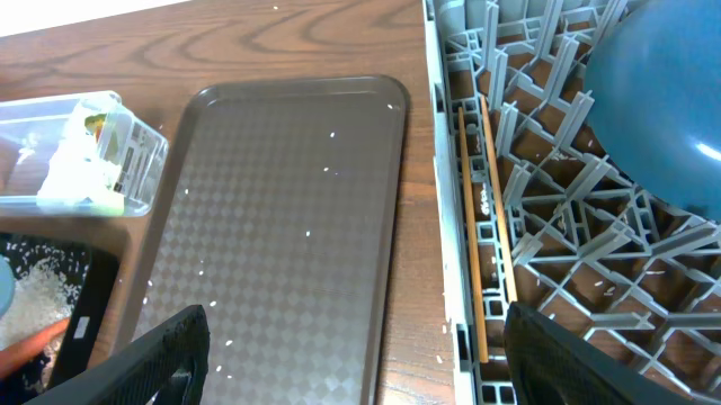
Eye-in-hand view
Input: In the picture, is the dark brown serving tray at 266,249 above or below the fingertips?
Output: above
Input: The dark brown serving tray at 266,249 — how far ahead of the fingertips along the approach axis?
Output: 10.6 inches
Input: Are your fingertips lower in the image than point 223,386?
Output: no
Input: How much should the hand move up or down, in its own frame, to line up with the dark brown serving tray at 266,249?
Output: down 5.7 inches
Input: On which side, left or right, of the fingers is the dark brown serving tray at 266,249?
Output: left
